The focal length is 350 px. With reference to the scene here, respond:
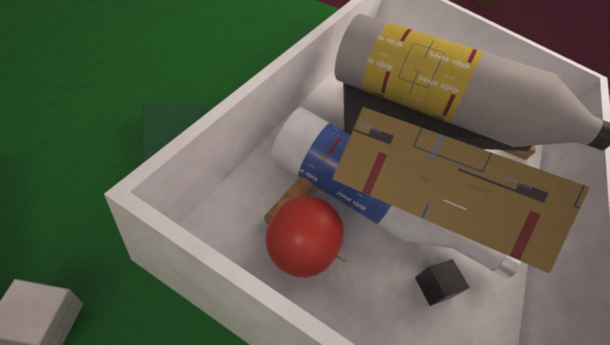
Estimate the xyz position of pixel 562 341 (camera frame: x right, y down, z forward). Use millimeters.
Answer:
(241, 158, 325)

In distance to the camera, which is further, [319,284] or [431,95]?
[431,95]

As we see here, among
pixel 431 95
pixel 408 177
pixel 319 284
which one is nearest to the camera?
pixel 408 177

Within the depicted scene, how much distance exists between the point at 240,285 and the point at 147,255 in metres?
0.12

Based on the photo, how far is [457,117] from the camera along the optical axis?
40.5 centimetres

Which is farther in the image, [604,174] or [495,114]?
[604,174]

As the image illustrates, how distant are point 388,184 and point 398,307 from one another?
0.496 ft

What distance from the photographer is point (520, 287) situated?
0.42 m

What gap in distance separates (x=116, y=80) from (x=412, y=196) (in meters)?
0.42

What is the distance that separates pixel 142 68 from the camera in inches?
19.97

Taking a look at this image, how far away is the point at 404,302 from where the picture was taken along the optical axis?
14.91 inches

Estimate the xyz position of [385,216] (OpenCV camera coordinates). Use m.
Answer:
(0.089, 0.049, 0.387)

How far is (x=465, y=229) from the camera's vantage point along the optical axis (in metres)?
0.29

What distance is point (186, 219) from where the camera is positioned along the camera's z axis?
380 millimetres

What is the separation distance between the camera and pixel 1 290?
305 mm

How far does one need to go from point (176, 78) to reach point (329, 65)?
239mm

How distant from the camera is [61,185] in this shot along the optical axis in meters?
0.38

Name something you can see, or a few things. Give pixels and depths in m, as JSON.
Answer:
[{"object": "bottle", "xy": [465, 86], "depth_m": 0.382}, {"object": "block", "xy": [442, 282], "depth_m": 0.366}, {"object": "box", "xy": [462, 187], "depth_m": 0.292}]
